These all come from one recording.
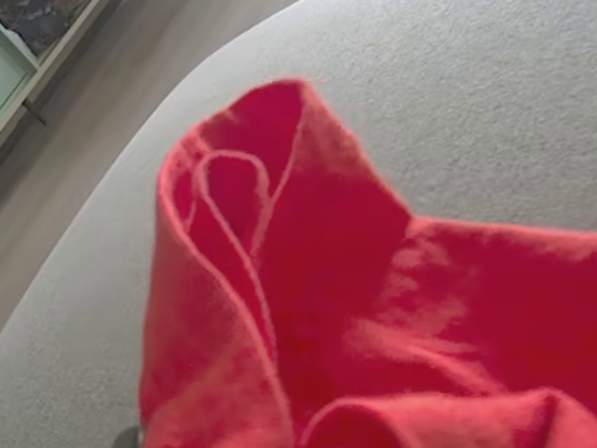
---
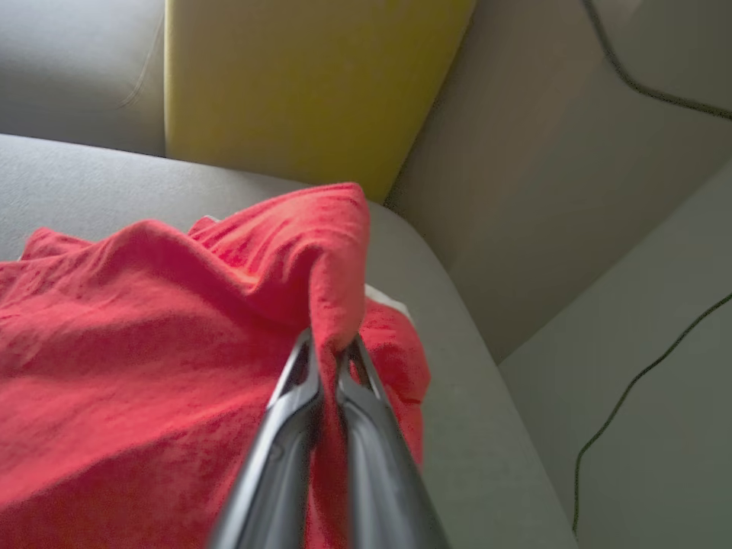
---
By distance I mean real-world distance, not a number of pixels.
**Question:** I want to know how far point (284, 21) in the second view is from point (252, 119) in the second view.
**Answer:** ~4 inches

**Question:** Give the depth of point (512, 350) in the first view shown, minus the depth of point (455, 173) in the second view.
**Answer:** -12 inches

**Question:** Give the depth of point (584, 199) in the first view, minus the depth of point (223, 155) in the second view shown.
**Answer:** -9 inches

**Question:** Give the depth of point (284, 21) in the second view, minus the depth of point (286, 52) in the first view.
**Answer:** -3 inches

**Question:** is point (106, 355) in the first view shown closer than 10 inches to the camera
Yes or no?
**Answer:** no

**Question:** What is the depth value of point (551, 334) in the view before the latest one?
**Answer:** ~6 inches

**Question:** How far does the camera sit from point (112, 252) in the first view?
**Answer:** ~16 inches

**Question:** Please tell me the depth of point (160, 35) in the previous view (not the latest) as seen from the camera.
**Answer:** ~92 inches

